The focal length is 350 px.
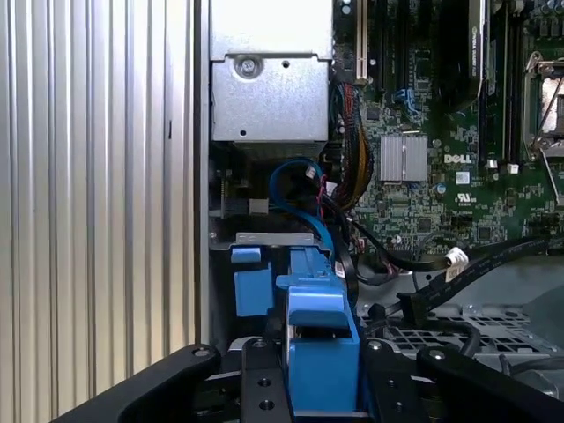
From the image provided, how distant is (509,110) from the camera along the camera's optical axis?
1.054 feet

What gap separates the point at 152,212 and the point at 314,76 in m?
0.237

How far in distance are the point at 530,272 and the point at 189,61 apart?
0.402 metres

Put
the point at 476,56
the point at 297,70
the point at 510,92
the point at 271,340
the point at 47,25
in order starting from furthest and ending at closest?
the point at 47,25, the point at 510,92, the point at 476,56, the point at 297,70, the point at 271,340

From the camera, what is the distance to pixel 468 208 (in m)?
0.330

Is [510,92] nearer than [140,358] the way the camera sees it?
Yes

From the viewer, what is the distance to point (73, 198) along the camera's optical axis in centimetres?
35.4

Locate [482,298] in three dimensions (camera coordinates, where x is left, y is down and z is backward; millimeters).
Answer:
(-200, 83, -346)

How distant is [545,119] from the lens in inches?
11.98

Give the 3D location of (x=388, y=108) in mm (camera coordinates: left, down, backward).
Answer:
(-99, -100, -325)

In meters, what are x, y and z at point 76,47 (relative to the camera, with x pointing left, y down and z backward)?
(0.210, -0.171, -0.351)

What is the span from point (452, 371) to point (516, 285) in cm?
30.8

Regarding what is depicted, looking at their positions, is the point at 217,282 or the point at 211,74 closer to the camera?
the point at 211,74

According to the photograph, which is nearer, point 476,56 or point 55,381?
point 476,56

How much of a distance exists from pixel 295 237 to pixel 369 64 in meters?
0.206

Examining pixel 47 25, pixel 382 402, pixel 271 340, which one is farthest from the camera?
pixel 47 25

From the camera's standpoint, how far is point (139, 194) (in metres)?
0.355

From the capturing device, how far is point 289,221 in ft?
0.848

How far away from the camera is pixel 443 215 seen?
0.328 metres

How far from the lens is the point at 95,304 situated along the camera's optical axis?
35.7 centimetres

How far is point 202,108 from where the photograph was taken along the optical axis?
7.15 inches

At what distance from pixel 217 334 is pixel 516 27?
36.8 cm

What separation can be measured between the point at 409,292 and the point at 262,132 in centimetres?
23.8
